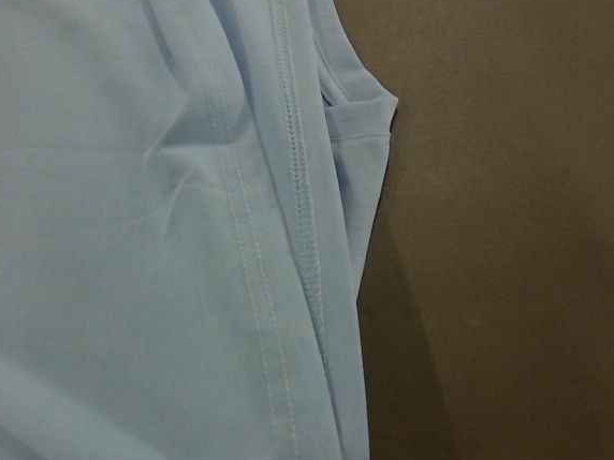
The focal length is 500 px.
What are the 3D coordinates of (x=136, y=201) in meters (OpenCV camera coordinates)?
(-0.080, -0.014, 0.236)

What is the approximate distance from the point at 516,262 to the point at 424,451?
8.0cm

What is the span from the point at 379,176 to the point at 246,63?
0.10m

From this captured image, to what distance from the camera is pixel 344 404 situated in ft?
0.60

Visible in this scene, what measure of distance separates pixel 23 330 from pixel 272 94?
15.7 centimetres

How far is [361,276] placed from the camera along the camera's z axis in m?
0.20

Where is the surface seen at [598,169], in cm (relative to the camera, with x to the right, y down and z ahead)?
(12.0, -2.5, 20.3)

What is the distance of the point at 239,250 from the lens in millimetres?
212

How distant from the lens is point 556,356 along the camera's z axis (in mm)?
180

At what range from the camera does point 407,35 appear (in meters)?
0.24

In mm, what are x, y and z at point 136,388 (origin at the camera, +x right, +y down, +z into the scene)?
(-69, 64, 201)

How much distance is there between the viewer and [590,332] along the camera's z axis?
181 millimetres

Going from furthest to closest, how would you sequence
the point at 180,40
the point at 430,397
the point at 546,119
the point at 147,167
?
the point at 180,40 → the point at 147,167 → the point at 546,119 → the point at 430,397

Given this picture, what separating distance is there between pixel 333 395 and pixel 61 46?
0.24 metres

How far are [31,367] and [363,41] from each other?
0.702 feet

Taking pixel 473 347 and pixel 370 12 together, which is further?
pixel 370 12

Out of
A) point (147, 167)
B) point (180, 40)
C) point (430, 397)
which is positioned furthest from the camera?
point (180, 40)

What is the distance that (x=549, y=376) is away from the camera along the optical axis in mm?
178

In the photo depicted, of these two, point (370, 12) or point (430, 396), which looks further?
point (370, 12)

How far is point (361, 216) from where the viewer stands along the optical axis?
0.698 feet

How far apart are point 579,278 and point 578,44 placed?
112 millimetres

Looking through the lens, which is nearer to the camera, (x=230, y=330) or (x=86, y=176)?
(x=230, y=330)

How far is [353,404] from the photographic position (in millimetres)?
182
